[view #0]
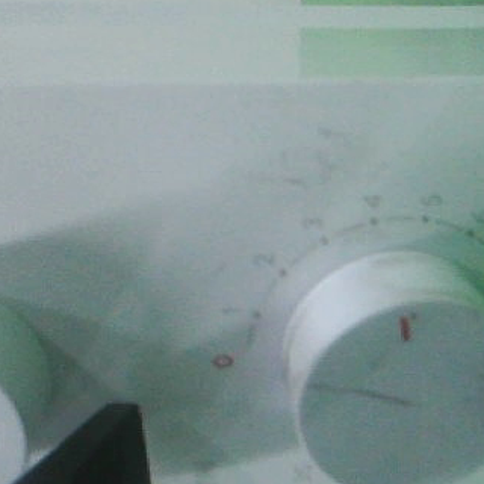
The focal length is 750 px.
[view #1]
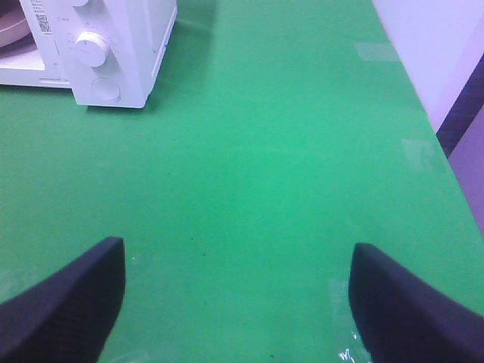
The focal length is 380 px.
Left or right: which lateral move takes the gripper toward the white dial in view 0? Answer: Right.
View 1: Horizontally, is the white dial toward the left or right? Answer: Left.
